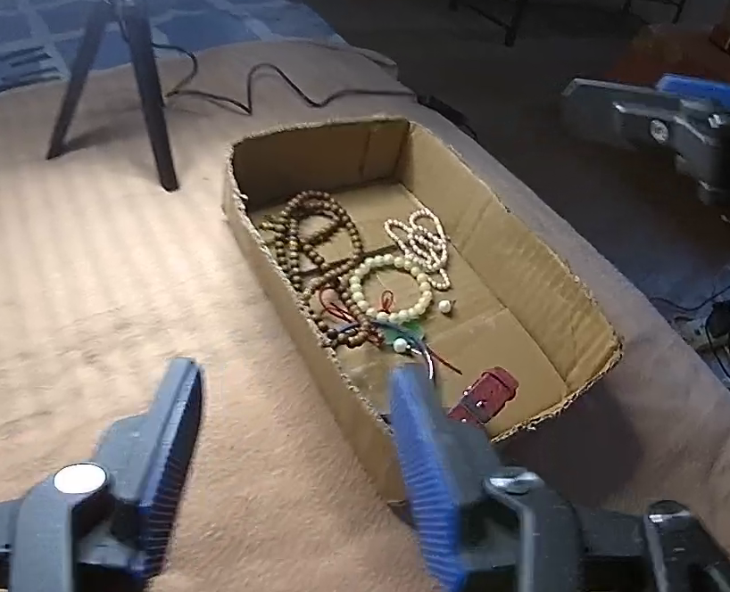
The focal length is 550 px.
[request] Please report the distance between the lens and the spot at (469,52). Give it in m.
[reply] Roughly 1.627 m from the viewpoint.
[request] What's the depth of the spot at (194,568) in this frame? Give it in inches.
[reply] Roughly 9.5 in from the viewpoint.
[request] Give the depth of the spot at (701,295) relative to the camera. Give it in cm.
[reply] 103.9 cm, roughly.
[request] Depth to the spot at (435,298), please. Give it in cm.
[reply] Somewhere near 39.5 cm.
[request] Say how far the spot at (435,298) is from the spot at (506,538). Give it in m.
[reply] About 0.321 m apart.
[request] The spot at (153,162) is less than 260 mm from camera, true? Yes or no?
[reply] no
